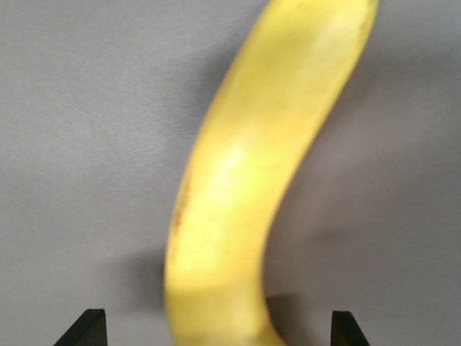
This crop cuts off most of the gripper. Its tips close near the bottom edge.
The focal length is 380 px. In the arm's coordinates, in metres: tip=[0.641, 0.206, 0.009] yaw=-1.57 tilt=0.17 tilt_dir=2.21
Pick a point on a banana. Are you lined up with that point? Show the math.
Banana: at (291, 69)
Where the gripper would land: (218, 331)
Gap right in the picture ≈ 0.031 m
Gap up in the picture ≈ 0.105 m
Picture right, in the arm's axes = (cos(yaw), sin(yaw)) = (cos(-1.57), sin(-1.57)) = (0.001, -1.000)
Picture up, in the arm's axes = (-sin(yaw), cos(yaw)) = (1.000, 0.001)
Move = gap right × picture right + gap up × picture up = 0.031 × (0.001, -1.000) + 0.105 × (1.000, 0.001) = (0.105, -0.031) m
Goal = tip + move = (0.641, 0.206) + (0.105, -0.031) = (0.746, 0.175) m
Length of the move = √(0.105² + (-0.031)²) = 0.109 m
Lined up (within 0.02 m)? 0.109 ≥ 0.02, so no
